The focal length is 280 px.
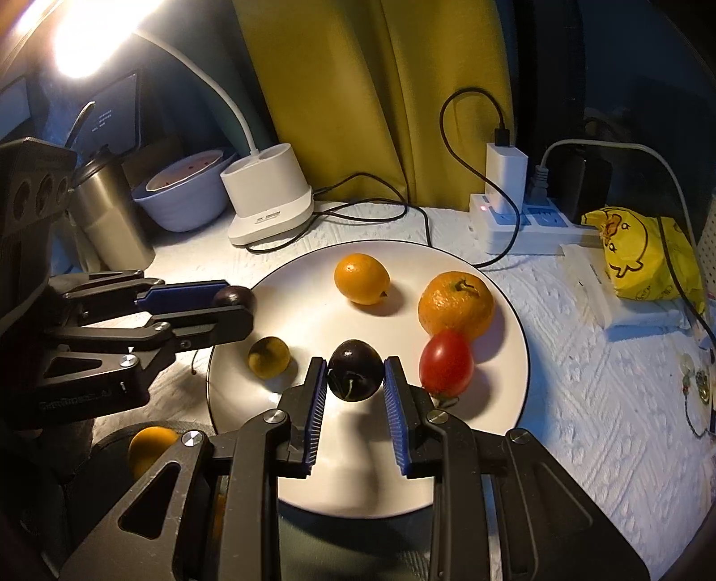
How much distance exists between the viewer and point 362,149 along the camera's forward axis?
26.8 centimetres

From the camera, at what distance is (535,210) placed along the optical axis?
0.694 ft

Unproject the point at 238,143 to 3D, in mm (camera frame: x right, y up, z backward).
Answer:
(-141, 182, -280)

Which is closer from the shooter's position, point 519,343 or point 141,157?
point 519,343

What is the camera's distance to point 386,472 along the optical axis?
4.23 inches

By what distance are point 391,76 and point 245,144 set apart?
18.5 cm

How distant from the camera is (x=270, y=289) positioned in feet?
0.615

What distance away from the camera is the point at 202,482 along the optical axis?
0.051 meters

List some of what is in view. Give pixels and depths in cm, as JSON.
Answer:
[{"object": "red tomato", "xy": [446, 364], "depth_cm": 11.8}, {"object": "bright orange citrus", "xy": [361, 278], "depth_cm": 17.2}, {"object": "dark glossy cherry", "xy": [356, 369], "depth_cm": 11.3}, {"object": "duller orange mandarin", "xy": [455, 304], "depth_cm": 13.6}, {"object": "yellow-olive fruit", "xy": [269, 358], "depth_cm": 14.8}, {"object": "round white plate", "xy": [313, 483], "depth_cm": 10.4}]

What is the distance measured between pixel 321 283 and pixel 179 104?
406 mm

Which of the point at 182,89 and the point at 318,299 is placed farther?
the point at 182,89

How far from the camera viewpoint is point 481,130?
0.652ft

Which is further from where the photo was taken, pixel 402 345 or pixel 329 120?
pixel 329 120

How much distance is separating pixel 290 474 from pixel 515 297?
0.184m

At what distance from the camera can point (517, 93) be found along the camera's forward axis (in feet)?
0.650

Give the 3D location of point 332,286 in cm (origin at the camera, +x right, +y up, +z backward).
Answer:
(-1.6, 0.4, -19.9)

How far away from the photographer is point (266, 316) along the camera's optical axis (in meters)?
0.181

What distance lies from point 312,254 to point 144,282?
0.393ft
